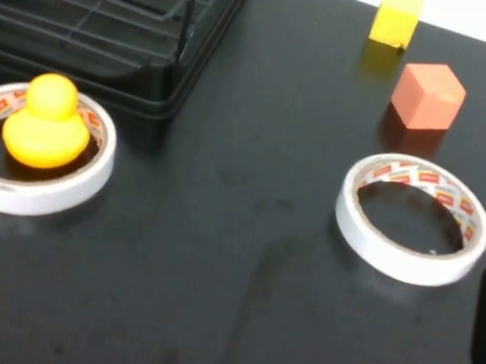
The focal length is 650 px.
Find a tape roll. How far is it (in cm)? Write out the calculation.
Pixel: (413, 267)
Opposite edges: (343, 186), (481, 255)
Size in the image = sqrt((481 - 343)^2 + (255 - 186)^2) = 154 px
Actual size: about 9.0 cm
Depth = focal length * actual size / size in the image = 650 * 9.0 / 154 = 38.0 cm
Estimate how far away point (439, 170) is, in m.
0.442
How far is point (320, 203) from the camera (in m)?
0.417
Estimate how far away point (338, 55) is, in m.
0.554
